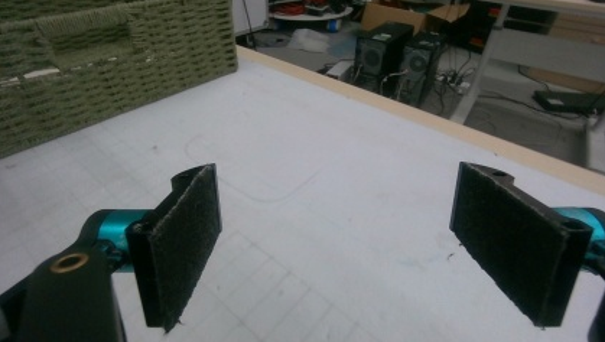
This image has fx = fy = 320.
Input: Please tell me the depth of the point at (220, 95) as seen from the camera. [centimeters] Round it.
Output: 44 cm.
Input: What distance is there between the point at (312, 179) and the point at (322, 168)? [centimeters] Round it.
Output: 2 cm.
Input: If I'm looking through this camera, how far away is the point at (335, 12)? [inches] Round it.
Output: 112 in.
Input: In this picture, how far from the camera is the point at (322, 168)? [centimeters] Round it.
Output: 33 cm.
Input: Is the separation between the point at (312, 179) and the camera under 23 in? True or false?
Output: True.
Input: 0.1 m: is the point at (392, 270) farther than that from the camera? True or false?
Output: True.
